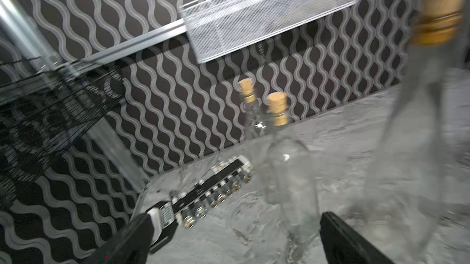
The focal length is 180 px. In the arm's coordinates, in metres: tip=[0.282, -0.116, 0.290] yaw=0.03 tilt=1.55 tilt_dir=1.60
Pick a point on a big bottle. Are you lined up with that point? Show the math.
Big bottle: pixel (426, 138)
Going straight down, the gripper lands: below the image
Offset right in the image ~ 0.174 m
Offset up in the image ~ 0.084 m
Image right, in the arm's axes = (cos(yaw), sin(yaw)) = (cos(0.03), sin(0.03)) = (1.000, 0.030)
Image up, in the arm's axes = (-sin(yaw), cos(yaw)) = (-0.030, 1.000)
Move = offset right * image right + offset up * image up = 0.174 * (1.000, 0.030) + 0.084 * (-0.030, 1.000) = (0.171, 0.089) m
Goal = tip + move = (0.282, -0.116) + (0.171, 0.089) = (0.453, -0.027) m
Length of the move = sqrt(0.171**2 + 0.089**2) = 0.193 m
Lined up (within 0.02 m)? 0.193 >= 0.02, so no
